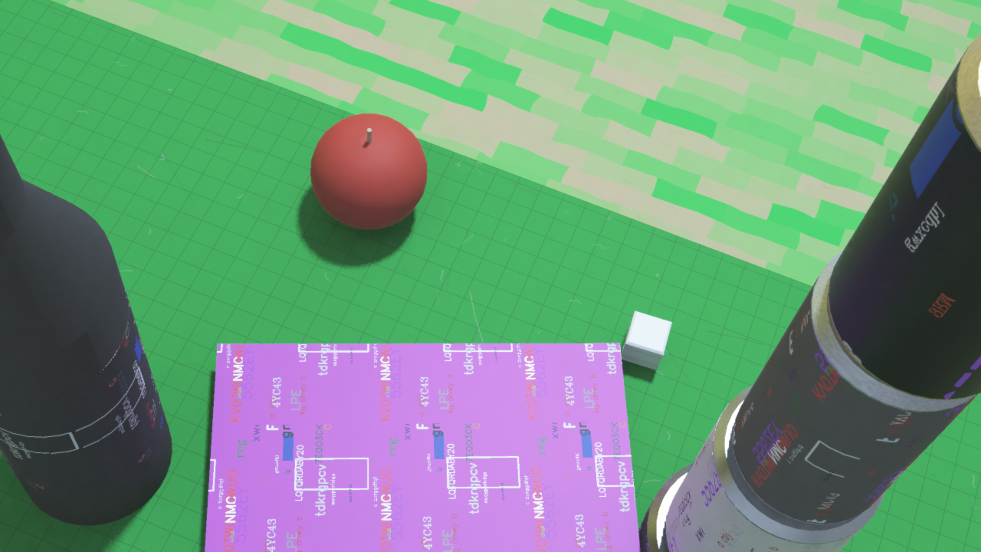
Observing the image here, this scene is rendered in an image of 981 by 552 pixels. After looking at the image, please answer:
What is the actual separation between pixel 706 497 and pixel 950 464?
0.698 feet

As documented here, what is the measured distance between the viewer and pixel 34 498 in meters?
0.660

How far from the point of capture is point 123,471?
2.080ft

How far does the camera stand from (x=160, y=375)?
715mm

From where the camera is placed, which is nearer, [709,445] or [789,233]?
[709,445]

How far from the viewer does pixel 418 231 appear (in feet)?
2.530

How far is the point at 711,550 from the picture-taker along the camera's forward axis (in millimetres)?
599

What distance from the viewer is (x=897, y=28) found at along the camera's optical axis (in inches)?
74.14

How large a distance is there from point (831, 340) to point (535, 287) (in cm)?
31.9

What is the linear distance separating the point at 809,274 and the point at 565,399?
1.035 metres

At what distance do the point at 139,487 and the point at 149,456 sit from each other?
0.072ft

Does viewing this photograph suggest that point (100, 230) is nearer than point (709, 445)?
Yes

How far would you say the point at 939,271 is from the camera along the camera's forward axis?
1.267 ft

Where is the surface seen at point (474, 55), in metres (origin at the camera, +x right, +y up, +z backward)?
(-0.021, 0.291, -1.800)

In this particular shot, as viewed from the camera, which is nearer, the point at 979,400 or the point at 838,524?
the point at 838,524

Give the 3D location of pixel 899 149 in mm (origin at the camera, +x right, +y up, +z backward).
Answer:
(535, 165, -1782)

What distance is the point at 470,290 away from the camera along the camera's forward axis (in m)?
0.756

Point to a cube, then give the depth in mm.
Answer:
[646, 340], 725 mm
